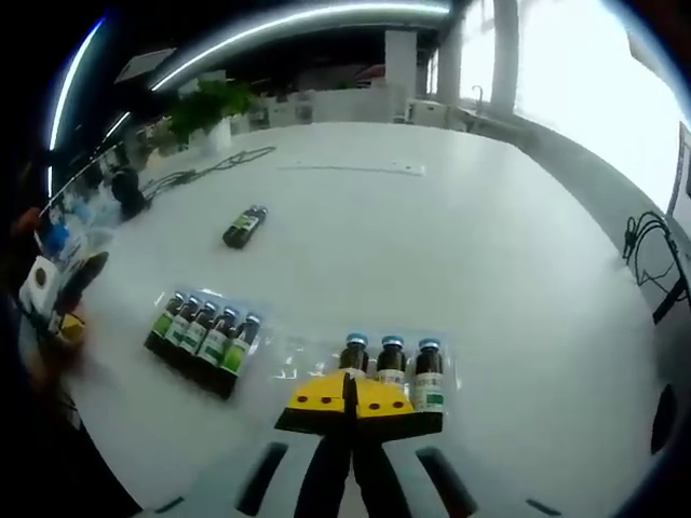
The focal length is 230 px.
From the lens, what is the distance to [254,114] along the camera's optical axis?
12.629 feet

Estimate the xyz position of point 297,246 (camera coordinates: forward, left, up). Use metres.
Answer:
(0.246, 0.066, 0.021)

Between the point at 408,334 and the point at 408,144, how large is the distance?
21.62 inches

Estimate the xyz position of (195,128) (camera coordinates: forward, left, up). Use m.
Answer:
(0.564, 0.588, 0.497)

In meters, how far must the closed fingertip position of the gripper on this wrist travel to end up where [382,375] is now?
0.01

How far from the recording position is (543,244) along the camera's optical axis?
0.785ft

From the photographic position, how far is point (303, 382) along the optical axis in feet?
0.47

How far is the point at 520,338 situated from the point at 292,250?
0.24 metres

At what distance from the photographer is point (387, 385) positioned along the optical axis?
0.305 feet

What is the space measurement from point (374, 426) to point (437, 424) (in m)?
0.02

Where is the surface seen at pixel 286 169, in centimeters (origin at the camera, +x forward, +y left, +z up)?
(43.0, 14.7, 19.8)

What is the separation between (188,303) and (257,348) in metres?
0.08

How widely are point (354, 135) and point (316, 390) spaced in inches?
27.88

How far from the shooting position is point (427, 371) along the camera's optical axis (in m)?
0.13

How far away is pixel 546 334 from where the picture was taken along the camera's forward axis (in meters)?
0.15

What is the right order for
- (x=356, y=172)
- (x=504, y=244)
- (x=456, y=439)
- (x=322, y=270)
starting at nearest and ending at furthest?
(x=456, y=439) < (x=322, y=270) < (x=504, y=244) < (x=356, y=172)

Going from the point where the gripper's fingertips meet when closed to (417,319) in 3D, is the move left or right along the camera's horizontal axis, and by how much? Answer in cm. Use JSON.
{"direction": "right", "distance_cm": 3.7}

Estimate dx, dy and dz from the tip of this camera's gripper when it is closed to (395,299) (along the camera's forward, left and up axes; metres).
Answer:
(0.064, -0.021, 0.026)

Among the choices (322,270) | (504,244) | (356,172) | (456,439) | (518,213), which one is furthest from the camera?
(356,172)

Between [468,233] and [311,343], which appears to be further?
[468,233]

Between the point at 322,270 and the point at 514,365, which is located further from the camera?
the point at 322,270

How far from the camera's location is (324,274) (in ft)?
0.70

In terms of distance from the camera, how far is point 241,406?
12.5 cm

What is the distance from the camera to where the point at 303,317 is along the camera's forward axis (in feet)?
0.59

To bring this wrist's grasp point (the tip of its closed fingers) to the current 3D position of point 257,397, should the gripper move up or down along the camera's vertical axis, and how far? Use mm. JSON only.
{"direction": "down", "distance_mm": 39}

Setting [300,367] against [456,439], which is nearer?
[456,439]

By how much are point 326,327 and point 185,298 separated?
0.14 meters
